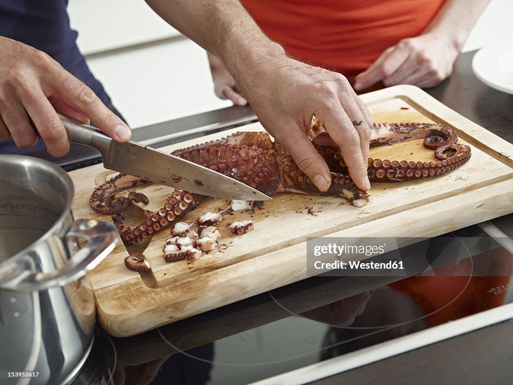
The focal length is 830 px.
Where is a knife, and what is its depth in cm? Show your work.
Position in the image: (159, 165)
Edge pixels: (58, 114), (270, 198)
Size in the image = sqrt((270 - 58)^2 + (198 - 114)^2) = 228 px
True size ≈ 29.0 cm
Depth = focal length * true size / size in the image = 830 * 29.0 / 228 = 105.6 cm
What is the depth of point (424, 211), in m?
1.03
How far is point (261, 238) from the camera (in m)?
1.02
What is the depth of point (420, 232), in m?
1.02
